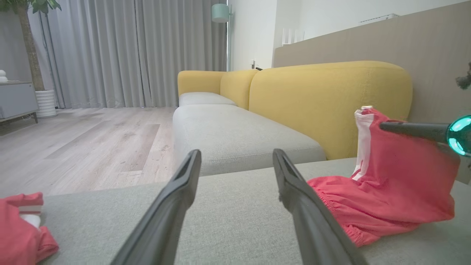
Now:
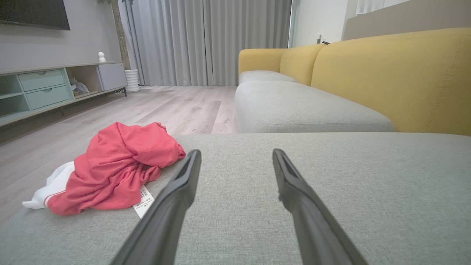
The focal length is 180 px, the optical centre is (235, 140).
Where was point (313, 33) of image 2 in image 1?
[248, 58]
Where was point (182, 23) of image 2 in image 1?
[112, 41]
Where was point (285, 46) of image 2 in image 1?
[224, 69]
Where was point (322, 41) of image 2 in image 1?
[256, 67]
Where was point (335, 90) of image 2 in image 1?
[270, 113]
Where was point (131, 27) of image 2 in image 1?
[47, 41]
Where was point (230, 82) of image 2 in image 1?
[171, 103]
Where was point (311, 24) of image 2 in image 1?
[245, 50]
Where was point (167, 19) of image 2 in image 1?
[93, 35]
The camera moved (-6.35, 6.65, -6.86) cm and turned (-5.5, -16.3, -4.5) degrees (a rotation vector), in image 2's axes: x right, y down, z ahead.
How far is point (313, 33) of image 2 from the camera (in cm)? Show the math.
In image 1: (248, 58)
Lens distortion: small
With the camera's turn undone = (248, 58) rotated by (5.5, 16.3, 4.5) degrees = (312, 33)
Shift in x = 312 - 313 = -1 px, too small to triangulate
Depth by eye: about 228.4 cm
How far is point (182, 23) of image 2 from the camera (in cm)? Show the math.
In image 1: (112, 41)
Lens distortion: small
With the camera's turn undone = (112, 41) rotated by (5.5, 16.3, 4.5) degrees = (179, 25)
Shift in x = 179 - 182 = -3 px, too small to triangulate
Depth by eye: about 329.3 cm
